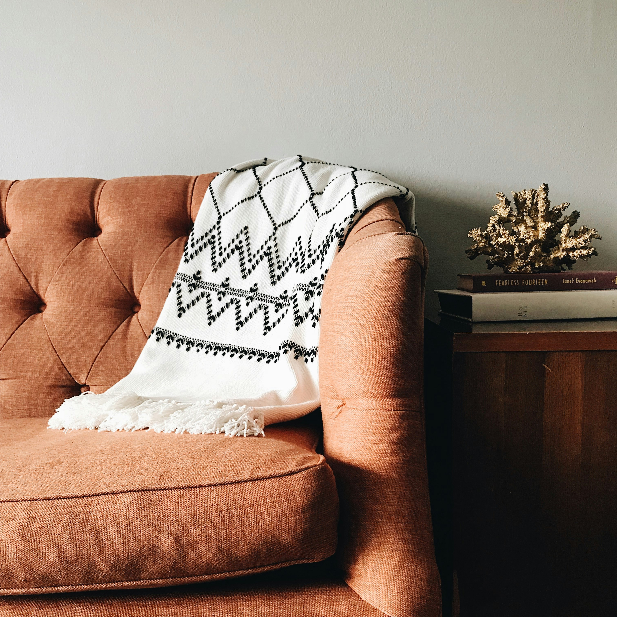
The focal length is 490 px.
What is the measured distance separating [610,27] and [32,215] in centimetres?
149

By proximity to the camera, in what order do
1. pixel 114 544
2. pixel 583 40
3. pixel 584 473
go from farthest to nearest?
pixel 583 40
pixel 584 473
pixel 114 544

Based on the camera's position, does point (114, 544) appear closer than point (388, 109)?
Yes

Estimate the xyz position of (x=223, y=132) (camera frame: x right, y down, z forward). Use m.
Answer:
(-0.23, -0.47, 1.31)

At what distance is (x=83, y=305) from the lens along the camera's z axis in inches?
42.5

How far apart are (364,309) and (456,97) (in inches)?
35.8

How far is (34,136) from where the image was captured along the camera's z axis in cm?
135

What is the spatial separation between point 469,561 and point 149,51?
1.40 metres

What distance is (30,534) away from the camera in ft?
1.71

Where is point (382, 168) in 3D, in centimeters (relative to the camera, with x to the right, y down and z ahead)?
(20, -37, 129)

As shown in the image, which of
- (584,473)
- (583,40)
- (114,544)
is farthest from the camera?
(583,40)

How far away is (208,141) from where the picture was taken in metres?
1.32

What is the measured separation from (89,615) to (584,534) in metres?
0.73

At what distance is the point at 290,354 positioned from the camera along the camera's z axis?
2.88 feet

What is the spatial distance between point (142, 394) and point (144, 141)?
29.5 inches

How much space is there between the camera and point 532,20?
1.23 meters

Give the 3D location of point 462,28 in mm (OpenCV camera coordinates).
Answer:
(393, -714, 1242)

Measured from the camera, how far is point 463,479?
796mm

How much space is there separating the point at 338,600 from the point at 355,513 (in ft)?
0.31

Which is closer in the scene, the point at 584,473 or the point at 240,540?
the point at 240,540

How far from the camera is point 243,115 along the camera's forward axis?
4.27 feet

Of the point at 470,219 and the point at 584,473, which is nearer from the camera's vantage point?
the point at 584,473

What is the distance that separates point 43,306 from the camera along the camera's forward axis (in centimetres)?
113
